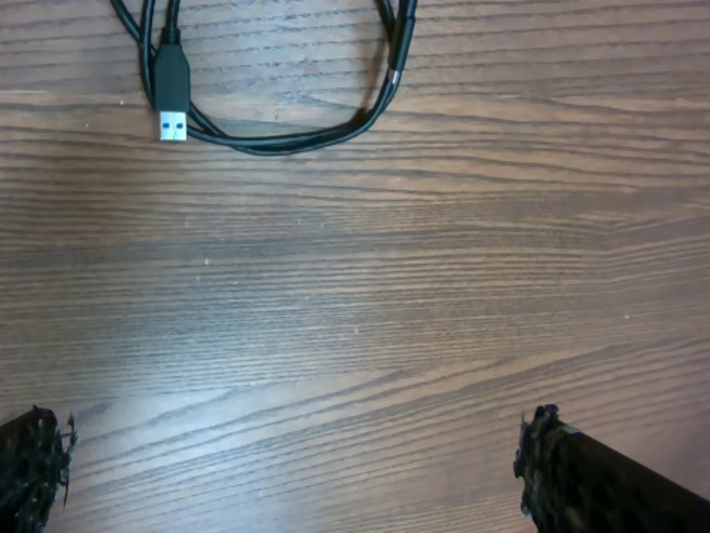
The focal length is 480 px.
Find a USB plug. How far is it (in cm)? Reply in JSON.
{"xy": [170, 68], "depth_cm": 21.0}
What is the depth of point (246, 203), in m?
0.252
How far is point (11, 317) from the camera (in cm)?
24.6
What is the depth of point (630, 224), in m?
0.306
